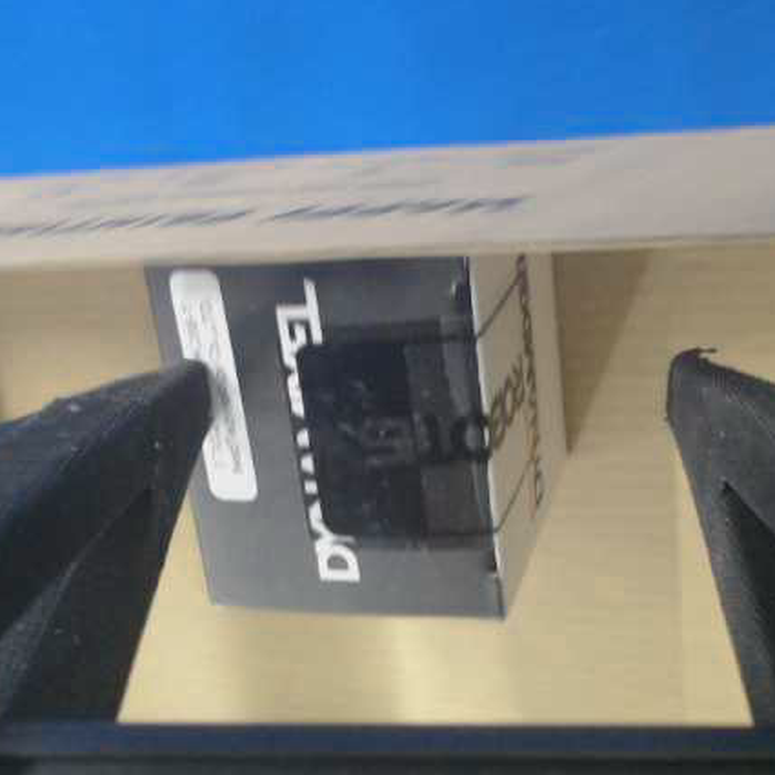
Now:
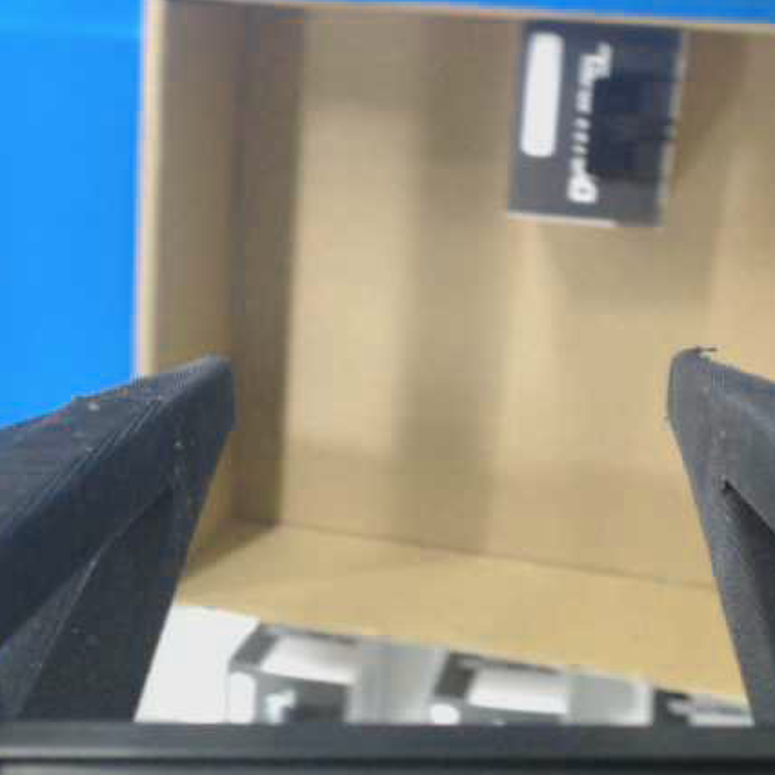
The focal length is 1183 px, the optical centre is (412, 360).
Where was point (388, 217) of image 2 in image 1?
hidden
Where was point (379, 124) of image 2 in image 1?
[54, 366]
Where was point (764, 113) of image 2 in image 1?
[718, 276]
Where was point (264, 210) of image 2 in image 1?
out of view
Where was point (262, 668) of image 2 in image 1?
out of view
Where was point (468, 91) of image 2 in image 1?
hidden
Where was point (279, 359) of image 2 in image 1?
hidden
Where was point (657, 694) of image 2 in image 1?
out of view
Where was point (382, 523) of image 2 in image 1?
out of view
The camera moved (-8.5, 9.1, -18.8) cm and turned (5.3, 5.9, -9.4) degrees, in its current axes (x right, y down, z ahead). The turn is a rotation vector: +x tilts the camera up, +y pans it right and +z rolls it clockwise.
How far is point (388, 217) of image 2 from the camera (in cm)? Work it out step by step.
Same point in image 1: hidden, so can't triangulate
Estimated depth ~ 42.4 cm
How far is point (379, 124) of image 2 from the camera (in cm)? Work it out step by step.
Same point in image 1: (54, 366)
Lens distortion: small
With the camera's turn undone = (54, 366) rotated by (-5.3, -5.9, 9.4) degrees = (-89, 406)
Parallax in x = -89 - 379 = -468 px
Pixels from centre = -89 - 412 = -501 px
Depth = (focal length * move right - pixels from centre * move ahead) / parallax = (1183 * (-8.5) - (-501) * (-18.8)) / (-468) = (-10055.5 - 9418.8) / (-468) = -19474.3 / (-468) = 41.6 cm
